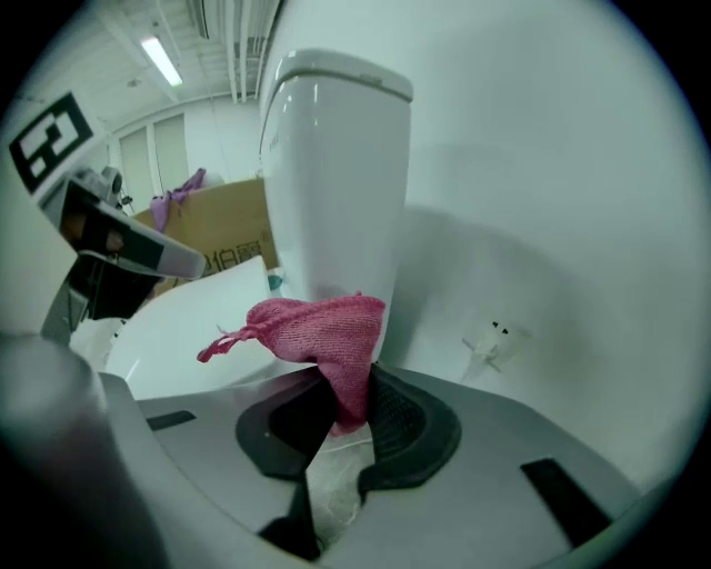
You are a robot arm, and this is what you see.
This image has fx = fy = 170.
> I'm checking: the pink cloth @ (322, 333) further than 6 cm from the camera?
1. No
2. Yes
2. Yes
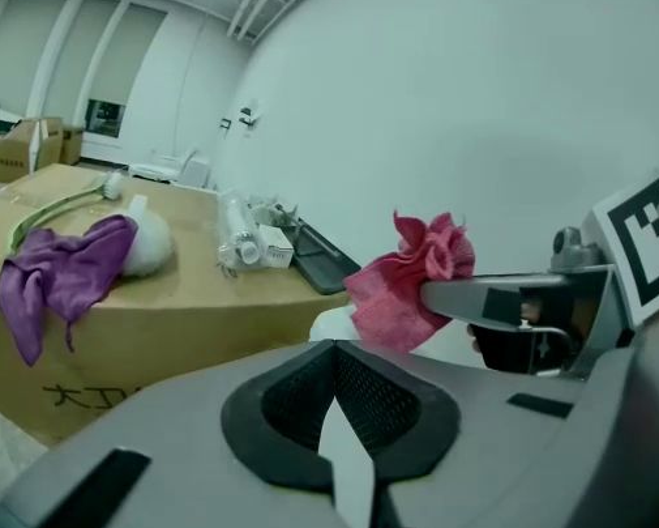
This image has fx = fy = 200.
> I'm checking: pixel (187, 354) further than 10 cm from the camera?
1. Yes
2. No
1. Yes
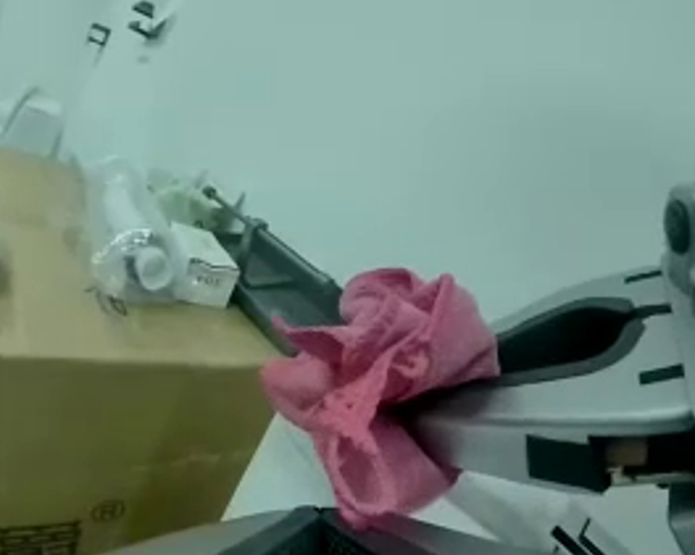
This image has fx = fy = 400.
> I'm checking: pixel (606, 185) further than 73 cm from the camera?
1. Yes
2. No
2. No
